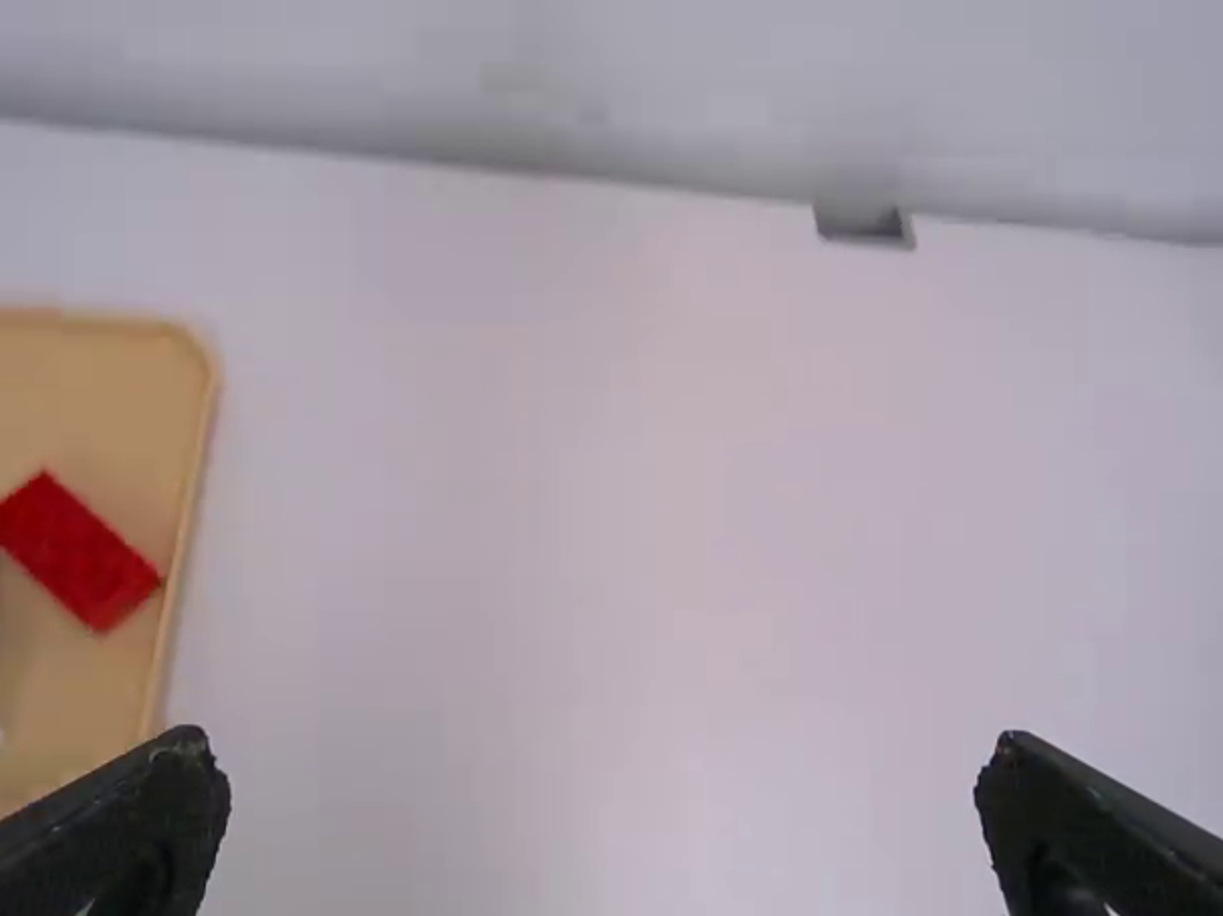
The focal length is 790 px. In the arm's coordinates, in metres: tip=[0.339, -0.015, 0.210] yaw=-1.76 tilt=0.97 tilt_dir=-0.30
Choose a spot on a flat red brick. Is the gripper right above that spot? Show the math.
Flat red brick: pixel (71, 551)
Spot straight below the gripper: (501, 873)
Error right in the picture ≈ -0.176 m
Error up in the picture ≈ 0.110 m
Picture right, in the arm's axes = (cos(yaw), sin(yaw)) = (cos(-1.76), sin(-1.76)) = (-0.188, -0.982)
Picture up, in the arm's axes = (-sin(yaw), cos(yaw)) = (0.982, -0.188)
Move = error right * picture right + error up * picture up = -0.176 * (-0.188, -0.982) + 0.110 * (0.982, -0.188) = (0.141, 0.152) m
Target = tip + move = (0.339, -0.015) + (0.141, 0.152) = (0.480, 0.137) m
Length of the move = sqrt(0.141^2 + 0.152^2) = 0.207 m
Lined up (within 0.02 m)? 0.207 >= 0.02, so no
